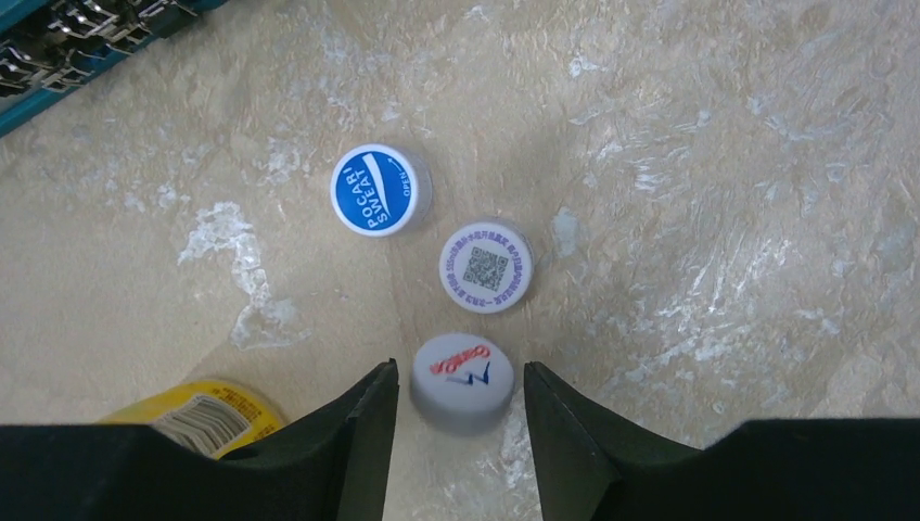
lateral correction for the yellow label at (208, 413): left
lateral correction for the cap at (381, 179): left
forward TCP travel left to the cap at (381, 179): 4.1 cm
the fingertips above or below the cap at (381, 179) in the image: below
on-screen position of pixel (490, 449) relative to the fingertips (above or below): below
